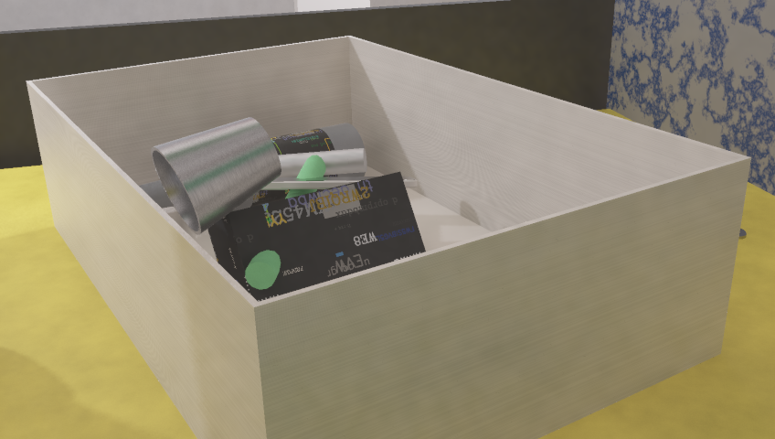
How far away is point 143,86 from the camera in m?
0.97

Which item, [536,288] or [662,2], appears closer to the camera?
[536,288]

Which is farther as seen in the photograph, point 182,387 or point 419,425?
point 182,387

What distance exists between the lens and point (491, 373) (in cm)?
54.6

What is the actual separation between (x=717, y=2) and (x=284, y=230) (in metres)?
0.68

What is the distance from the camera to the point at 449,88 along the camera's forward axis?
0.92m

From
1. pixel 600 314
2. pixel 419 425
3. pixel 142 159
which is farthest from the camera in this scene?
pixel 142 159

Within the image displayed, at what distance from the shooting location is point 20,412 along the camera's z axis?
2.095 ft

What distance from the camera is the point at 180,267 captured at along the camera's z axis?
1.757ft

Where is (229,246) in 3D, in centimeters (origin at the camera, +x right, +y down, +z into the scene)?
(-13.1, 2.2, 69.8)

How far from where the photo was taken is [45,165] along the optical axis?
92.3cm

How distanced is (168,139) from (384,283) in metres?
0.60

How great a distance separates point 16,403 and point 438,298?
0.36 m

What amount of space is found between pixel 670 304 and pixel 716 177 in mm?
99

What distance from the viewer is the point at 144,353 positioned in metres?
0.69

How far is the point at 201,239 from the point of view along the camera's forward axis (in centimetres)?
91.8

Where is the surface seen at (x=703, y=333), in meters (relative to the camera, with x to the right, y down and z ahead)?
(0.250, 0.090, 0.666)
